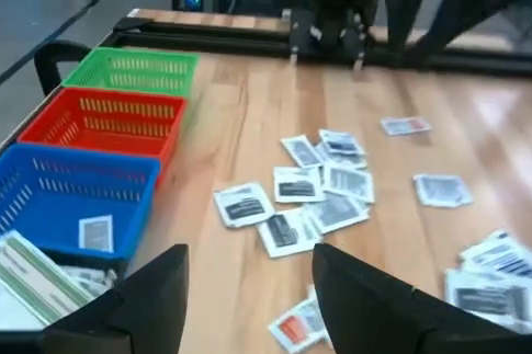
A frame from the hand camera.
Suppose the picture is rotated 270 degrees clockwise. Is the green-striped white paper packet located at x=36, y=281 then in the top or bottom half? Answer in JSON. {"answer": "bottom"}
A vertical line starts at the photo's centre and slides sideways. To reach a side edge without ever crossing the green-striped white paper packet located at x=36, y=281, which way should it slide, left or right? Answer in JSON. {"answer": "right"}
